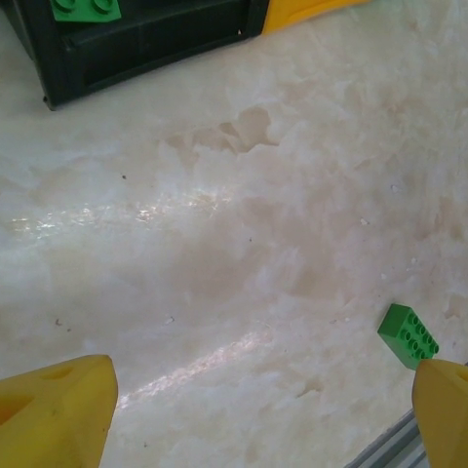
**Would panning the wrist camera slightly right bring the black bin @ (142, 44) nearer the image centre?
A) yes B) no**
B

**Suppose the robot wants the black bin @ (142, 44) dead centre in its view. Should it rotate the camera right or left?
A) left B) right**
A

**If the robot was trying to centre the loose brick @ (409, 334), did its aim overshoot to the right?
A) no B) yes**
A

